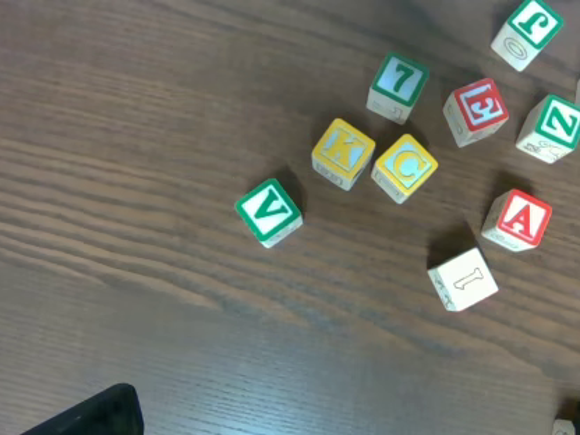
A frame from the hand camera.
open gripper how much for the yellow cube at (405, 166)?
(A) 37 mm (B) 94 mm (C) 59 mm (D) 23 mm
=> (A)
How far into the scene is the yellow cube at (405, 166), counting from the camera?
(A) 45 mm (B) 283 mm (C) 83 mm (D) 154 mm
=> (B)
